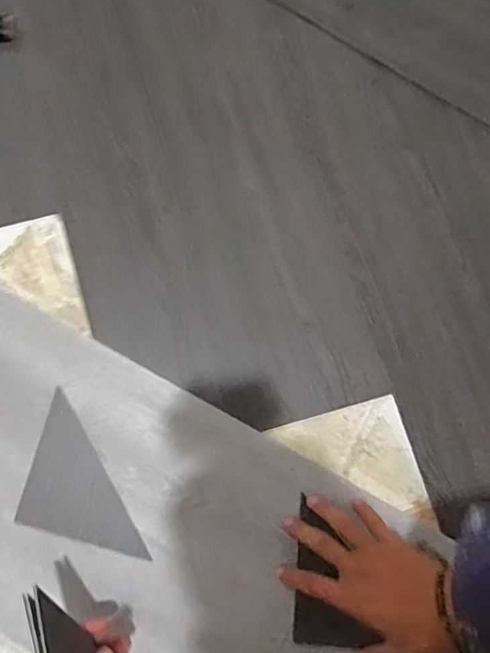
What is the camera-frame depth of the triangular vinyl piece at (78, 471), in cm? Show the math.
Edge pixels: (15, 516), (152, 558)
Actual span across the view ≈ 14.9 cm
Span in pixels = √((152 − 15)² + (558 − 516)²) = 143 px
Focal length ≈ 510 px
Distance = focal length × actual span / span in pixels = 510 × 14.9 / 143 = 53.1 cm
